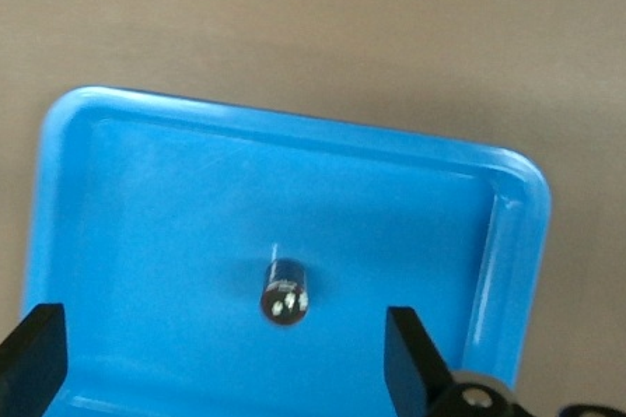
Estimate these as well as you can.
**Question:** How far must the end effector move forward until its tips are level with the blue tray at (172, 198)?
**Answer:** approximately 21.9 cm

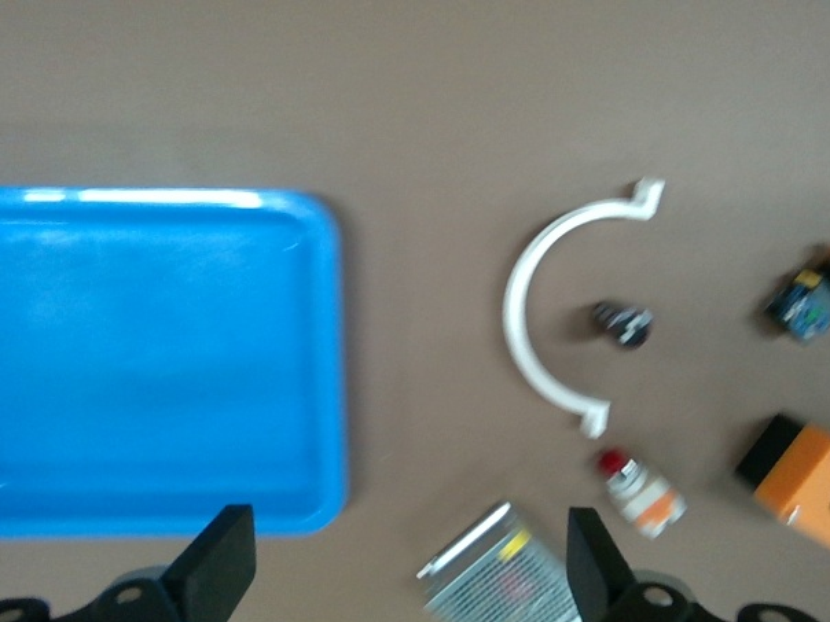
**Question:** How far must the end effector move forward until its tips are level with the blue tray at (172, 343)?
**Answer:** approximately 24.8 cm

